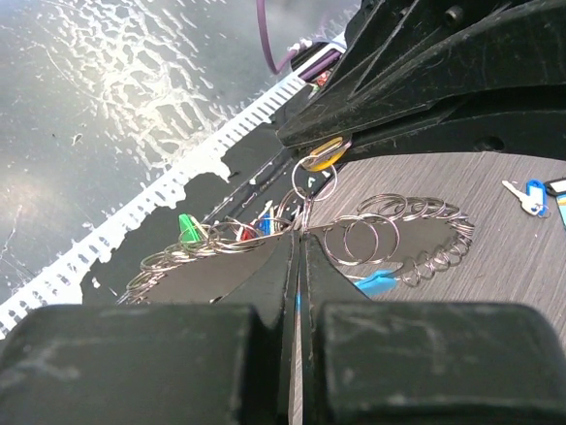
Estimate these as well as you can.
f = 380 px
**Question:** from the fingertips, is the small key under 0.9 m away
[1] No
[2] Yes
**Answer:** 2

